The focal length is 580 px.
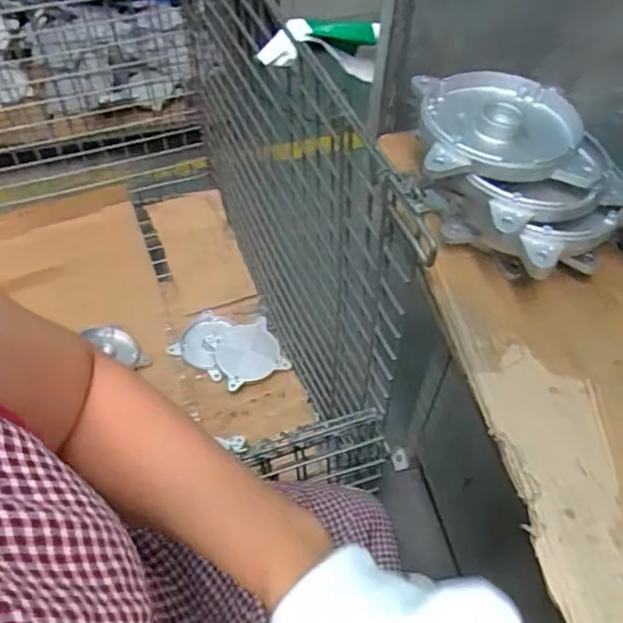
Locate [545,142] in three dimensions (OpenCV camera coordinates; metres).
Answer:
(0.207, -0.149, 0.509)

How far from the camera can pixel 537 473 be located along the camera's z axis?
0.431 m

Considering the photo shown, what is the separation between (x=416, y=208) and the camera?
0.507m

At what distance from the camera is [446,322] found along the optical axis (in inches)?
21.03

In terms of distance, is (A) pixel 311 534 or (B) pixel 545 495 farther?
(B) pixel 545 495

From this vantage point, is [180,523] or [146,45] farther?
[146,45]

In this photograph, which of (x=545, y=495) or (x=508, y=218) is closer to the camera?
(x=545, y=495)

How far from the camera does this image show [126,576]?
0.237m

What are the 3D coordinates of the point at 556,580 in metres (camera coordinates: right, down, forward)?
(0.166, 0.182, 0.390)

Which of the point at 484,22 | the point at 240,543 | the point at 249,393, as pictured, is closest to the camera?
the point at 240,543

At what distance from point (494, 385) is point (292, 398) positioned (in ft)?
2.484

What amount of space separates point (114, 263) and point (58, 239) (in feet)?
0.498

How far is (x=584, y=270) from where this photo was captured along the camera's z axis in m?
0.529

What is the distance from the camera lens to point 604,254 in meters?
0.578

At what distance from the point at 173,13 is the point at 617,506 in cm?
135.0

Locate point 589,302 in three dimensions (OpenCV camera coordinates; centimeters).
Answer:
(25.8, -0.8, 53.5)

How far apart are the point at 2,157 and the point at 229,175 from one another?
0.535 metres

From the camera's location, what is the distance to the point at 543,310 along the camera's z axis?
20.66 inches

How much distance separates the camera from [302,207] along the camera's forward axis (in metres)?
0.859

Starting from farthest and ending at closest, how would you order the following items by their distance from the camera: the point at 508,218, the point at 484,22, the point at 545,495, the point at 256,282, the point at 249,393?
the point at 256,282 > the point at 249,393 > the point at 484,22 > the point at 508,218 > the point at 545,495

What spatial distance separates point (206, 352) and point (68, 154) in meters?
0.600

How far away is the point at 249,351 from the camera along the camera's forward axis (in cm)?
124.1

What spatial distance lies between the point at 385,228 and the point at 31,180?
112.0 centimetres
